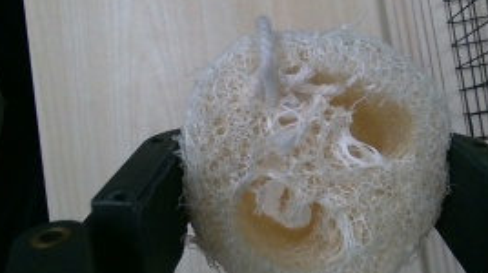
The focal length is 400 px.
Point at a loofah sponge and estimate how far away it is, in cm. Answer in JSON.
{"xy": [314, 141], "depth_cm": 6.9}
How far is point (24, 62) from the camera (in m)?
0.337
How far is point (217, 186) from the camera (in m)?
0.070
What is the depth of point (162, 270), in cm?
7.5
